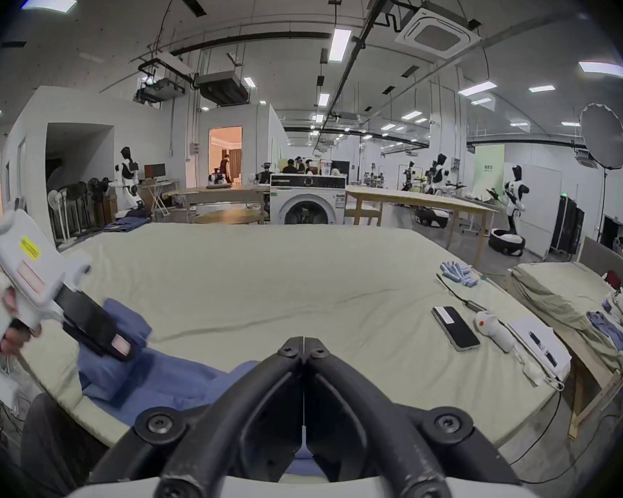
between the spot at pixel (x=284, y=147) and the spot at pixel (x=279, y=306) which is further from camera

The spot at pixel (x=284, y=147)

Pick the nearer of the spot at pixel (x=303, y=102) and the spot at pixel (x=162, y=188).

The spot at pixel (x=162, y=188)

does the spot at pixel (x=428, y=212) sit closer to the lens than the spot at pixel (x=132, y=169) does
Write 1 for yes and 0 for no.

0

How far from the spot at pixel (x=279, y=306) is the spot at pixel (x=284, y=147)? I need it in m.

8.14 m

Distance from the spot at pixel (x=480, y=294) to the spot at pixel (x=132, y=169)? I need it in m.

4.54 m

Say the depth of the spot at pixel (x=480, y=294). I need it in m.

0.51 m

